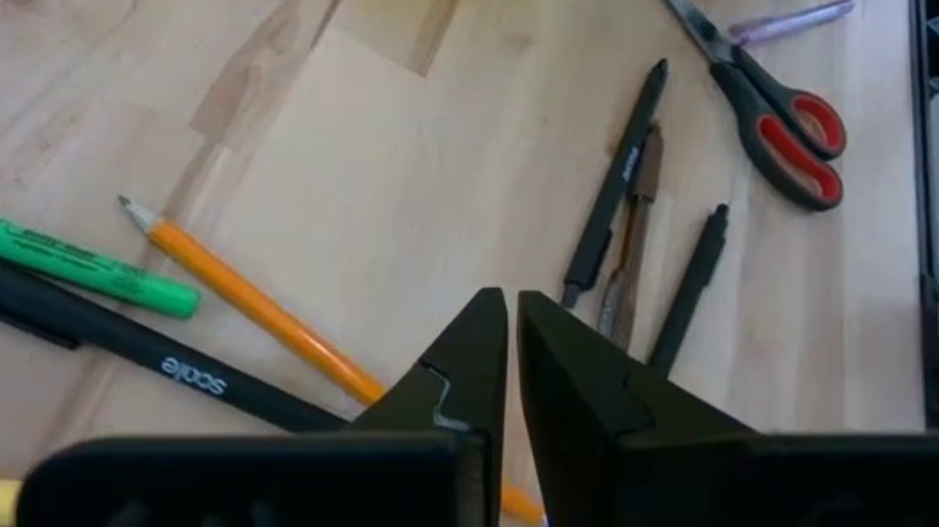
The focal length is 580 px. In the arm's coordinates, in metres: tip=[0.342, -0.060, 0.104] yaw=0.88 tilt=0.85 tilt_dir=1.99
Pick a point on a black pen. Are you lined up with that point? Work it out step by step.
Black pen: at (139, 345)
Where the gripper would land, going straight down: (363, 368)
Gap right in the picture ~ -0.065 m
Gap up in the picture ~ 0.002 m
Picture right, in the arm's axes = (cos(yaw), sin(yaw)) = (cos(0.88), sin(0.88)) = (0.637, 0.771)
Picture up, in the arm's axes = (-sin(yaw), cos(yaw)) = (-0.771, 0.637)
Move = gap right * picture right + gap up * picture up = -0.065 * (0.637, 0.771) + 0.002 * (-0.771, 0.637) = (-0.043, -0.049) m
New position = tip + move = (0.342, -0.060) + (-0.043, -0.049) = (0.299, -0.109) m
Distance to move = sqrt((-0.043)**2 + (-0.049)**2) = 0.065 m
Lined up (within 0.02 m)? 0.065 >= 0.02, so no
